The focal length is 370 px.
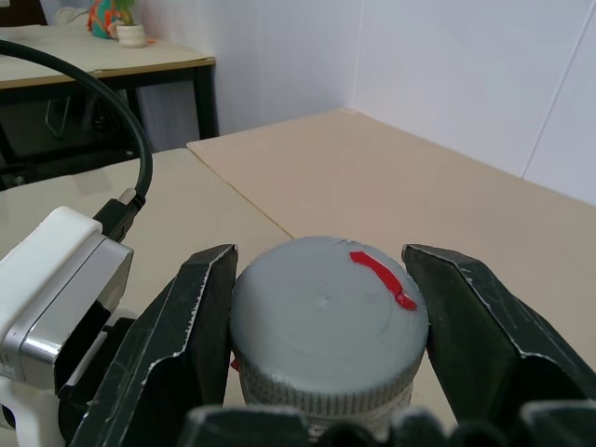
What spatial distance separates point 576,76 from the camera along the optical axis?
478 mm

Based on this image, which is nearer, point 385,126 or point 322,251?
point 322,251

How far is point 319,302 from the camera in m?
0.080

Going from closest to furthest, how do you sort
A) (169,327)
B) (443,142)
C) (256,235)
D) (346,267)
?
(169,327) → (346,267) → (256,235) → (443,142)

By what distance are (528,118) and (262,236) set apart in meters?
0.431

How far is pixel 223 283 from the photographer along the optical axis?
80 mm

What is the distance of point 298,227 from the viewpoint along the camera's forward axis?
459 mm

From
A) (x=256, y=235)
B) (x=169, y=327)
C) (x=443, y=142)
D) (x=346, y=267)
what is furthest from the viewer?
(x=443, y=142)

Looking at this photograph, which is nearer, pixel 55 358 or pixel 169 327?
pixel 169 327

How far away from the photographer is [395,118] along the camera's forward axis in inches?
28.65

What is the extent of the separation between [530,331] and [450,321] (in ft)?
0.052

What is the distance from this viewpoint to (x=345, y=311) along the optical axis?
0.255 feet

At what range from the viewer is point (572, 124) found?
19.64 inches

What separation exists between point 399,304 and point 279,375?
0.030 meters

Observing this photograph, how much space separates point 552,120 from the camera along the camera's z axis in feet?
1.690

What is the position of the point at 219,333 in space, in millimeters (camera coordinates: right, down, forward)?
(-15, 22, 73)

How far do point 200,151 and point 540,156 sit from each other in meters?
0.537

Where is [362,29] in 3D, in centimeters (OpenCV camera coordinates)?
(13.4, -38.5, 72.5)

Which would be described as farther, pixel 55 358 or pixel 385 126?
pixel 385 126

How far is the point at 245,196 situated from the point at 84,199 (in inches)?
8.57

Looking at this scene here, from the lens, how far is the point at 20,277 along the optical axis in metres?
0.097

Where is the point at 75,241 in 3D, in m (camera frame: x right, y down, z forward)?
(-0.065, 0.005, 0.109)
